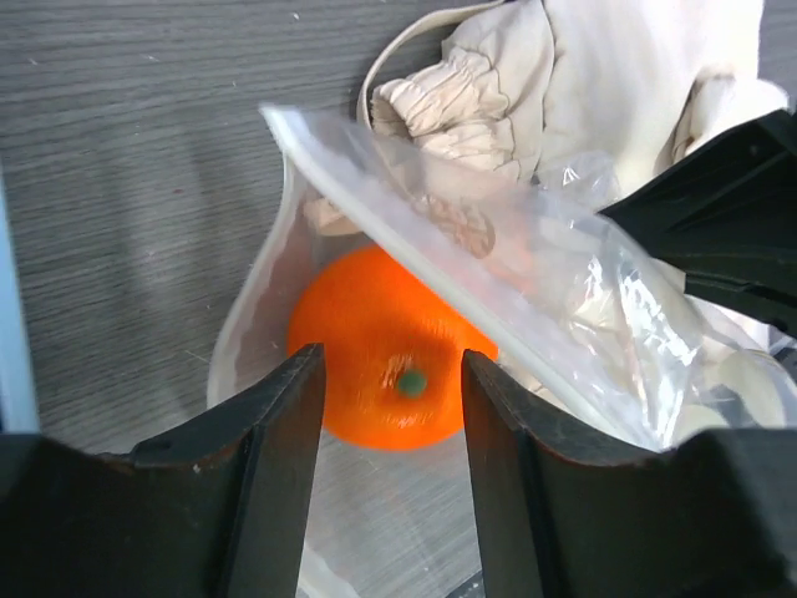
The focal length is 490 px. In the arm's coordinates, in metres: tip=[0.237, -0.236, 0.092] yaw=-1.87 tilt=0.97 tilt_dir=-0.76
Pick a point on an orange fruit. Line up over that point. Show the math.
Orange fruit: pixel (394, 341)
Going straight down, the gripper lands at: (385, 355)
Gap right in the image ≈ 0.004 m
Gap up in the image ≈ 0.004 m
Image right, in the arm's axes = (cos(yaw), sin(yaw)) = (cos(-1.87), sin(-1.87)) = (-0.295, -0.956)
Image up, in the arm's axes = (-sin(yaw), cos(yaw)) = (0.956, -0.295)
Move = gap right × image right + gap up × image up = 0.004 × (-0.295, -0.956) + 0.004 × (0.956, -0.295) = (0.003, -0.005) m
Target = tip + move = (0.237, -0.236) + (0.003, -0.005) = (0.240, -0.241) m
Distance to move = √(0.003² + (-0.005)²) = 0.006 m
Lined up before the move (within 0.02 m)? 0.006 < 0.02, so yes
